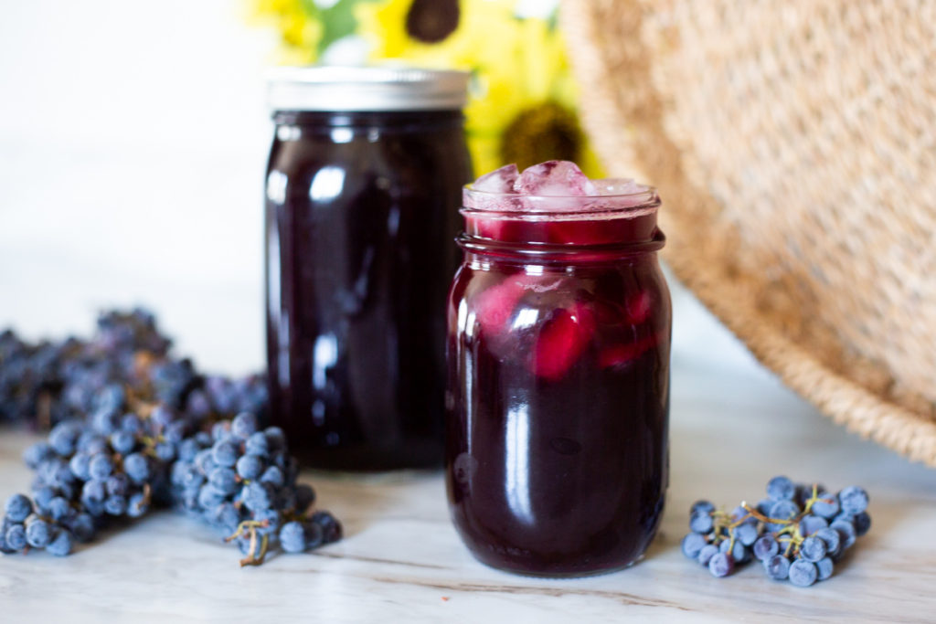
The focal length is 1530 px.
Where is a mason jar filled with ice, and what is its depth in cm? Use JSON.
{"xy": [558, 372], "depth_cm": 54.0}
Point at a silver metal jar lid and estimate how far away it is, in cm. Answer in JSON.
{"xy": [366, 88], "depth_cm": 63.0}
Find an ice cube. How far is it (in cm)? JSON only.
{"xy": [554, 181], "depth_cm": 55.0}
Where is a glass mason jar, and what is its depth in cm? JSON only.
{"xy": [363, 260], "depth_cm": 64.3}
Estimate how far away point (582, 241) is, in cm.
53.9
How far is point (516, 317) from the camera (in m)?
0.541
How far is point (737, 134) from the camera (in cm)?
70.7
